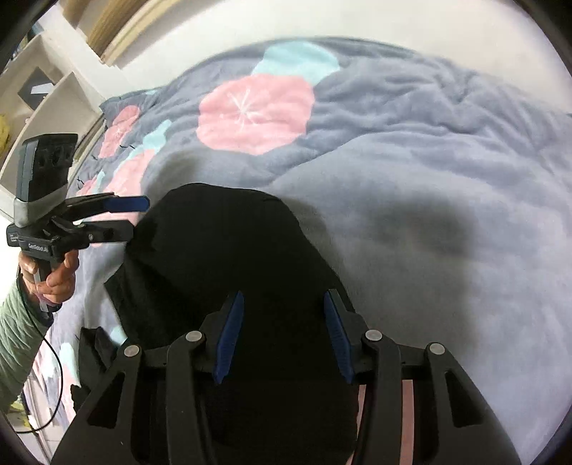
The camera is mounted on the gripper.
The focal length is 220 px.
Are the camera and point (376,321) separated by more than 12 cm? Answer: yes
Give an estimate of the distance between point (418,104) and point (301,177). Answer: roughly 17.0 cm
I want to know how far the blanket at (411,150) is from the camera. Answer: 17.7 cm, roughly.
